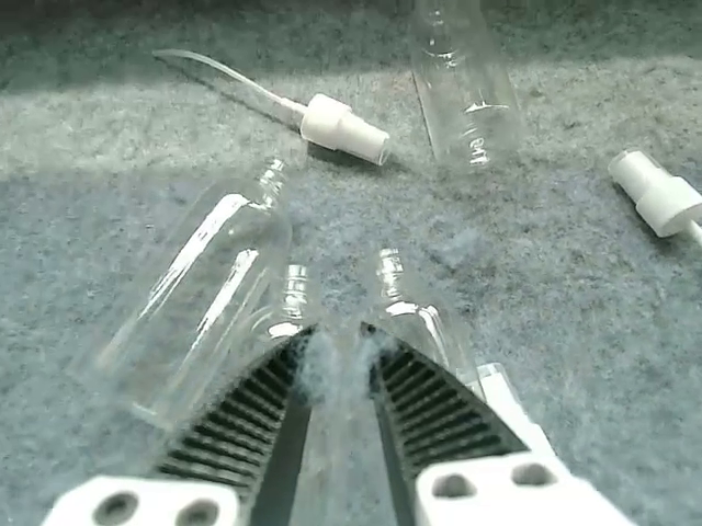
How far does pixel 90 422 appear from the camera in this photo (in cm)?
18.5

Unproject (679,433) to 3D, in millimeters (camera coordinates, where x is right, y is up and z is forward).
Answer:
(122, -64, 184)

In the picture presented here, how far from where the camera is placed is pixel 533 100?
27.0 centimetres

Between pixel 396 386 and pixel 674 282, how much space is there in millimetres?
169

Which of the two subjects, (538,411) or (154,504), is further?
(538,411)

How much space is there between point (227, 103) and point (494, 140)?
0.464 ft

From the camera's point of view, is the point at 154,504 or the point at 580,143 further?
the point at 580,143

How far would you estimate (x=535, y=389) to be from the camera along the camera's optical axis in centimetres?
19.1

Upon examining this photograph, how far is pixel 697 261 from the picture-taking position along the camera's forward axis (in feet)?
0.723

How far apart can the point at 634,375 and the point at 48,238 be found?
255 millimetres

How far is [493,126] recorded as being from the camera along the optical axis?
259mm

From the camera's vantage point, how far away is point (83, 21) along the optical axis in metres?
0.294

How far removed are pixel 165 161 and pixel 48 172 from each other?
0.182 feet

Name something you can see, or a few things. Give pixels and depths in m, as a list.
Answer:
- small bottle (286, 297): 0.210 m
- large bottle (197, 297): 0.210 m

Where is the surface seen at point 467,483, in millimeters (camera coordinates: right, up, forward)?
(18, -35, 77)

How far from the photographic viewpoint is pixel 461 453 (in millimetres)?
87

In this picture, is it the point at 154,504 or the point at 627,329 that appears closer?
the point at 154,504

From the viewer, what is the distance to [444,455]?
87 millimetres
